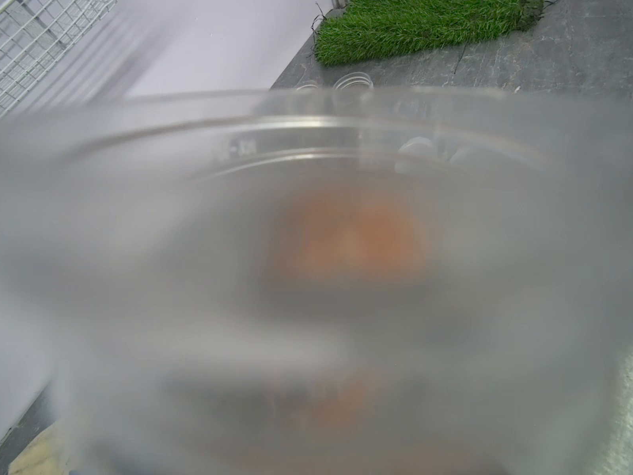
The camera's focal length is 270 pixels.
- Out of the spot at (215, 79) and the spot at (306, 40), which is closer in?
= spot at (215, 79)
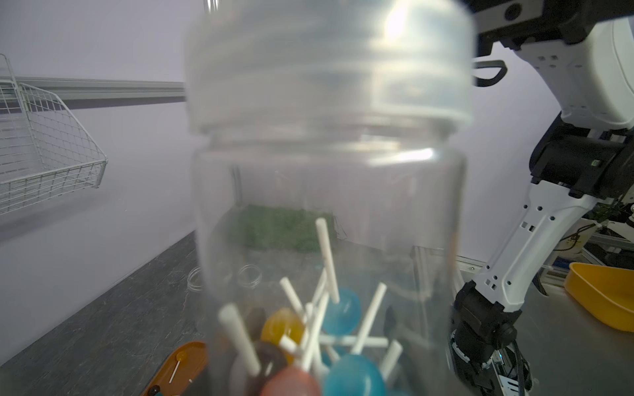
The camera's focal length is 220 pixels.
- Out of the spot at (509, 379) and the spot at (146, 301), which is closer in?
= spot at (509, 379)
